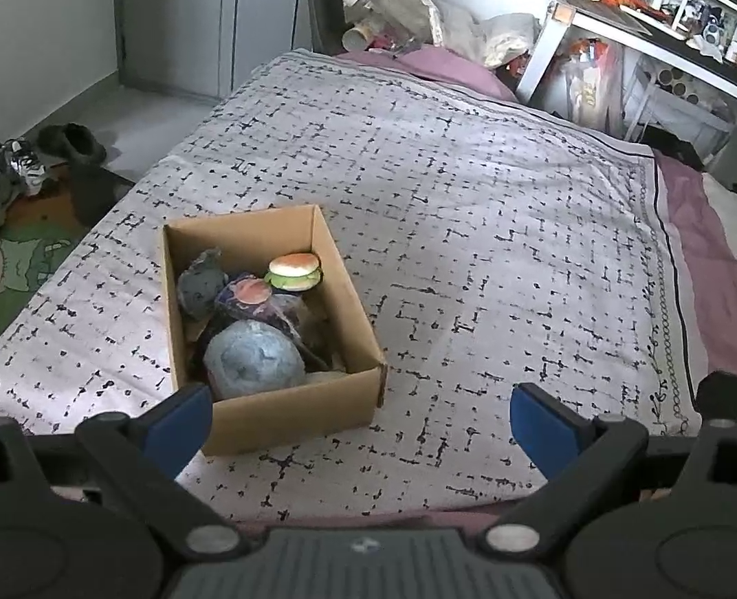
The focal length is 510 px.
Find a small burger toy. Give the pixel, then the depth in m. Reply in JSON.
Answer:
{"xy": [294, 269], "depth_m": 0.480}

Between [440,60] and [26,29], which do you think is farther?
[26,29]

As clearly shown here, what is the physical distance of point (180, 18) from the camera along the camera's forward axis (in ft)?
4.80

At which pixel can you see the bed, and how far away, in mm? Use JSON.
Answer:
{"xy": [472, 194], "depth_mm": 682}

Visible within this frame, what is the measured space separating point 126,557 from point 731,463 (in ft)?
0.33

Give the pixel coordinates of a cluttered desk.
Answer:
(712, 36)

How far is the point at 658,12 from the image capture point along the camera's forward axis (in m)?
0.96

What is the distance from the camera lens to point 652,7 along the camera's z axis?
3.202 ft

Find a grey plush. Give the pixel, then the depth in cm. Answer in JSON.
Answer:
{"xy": [201, 282], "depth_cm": 47.4}

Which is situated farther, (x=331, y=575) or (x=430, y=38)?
(x=430, y=38)

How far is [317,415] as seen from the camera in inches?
15.41

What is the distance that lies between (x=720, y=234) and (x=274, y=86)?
0.80 m

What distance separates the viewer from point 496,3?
1200 millimetres

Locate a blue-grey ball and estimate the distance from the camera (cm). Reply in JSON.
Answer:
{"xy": [251, 360], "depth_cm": 39.9}

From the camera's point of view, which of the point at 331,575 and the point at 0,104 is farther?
the point at 0,104

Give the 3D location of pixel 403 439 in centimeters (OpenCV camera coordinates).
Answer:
(3.1, 12.2, 43.5)

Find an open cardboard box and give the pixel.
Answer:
(361, 358)

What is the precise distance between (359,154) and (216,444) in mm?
489

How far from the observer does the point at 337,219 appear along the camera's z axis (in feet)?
2.04

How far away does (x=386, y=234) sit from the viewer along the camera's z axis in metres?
0.61

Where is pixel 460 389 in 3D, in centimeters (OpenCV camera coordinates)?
(8.7, 8.5, 47.3)

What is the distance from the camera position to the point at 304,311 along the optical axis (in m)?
0.45

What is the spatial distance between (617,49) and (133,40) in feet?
5.27
